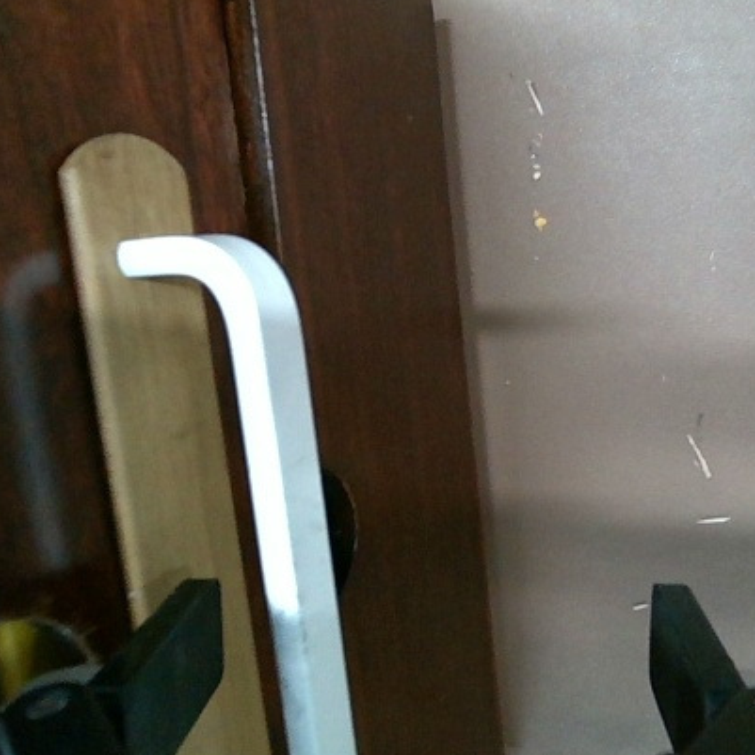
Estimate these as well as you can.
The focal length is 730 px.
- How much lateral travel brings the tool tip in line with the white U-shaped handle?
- left by 3.4 centimetres
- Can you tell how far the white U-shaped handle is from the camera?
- 13.3 centimetres
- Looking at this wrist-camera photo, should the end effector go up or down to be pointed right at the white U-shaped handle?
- up
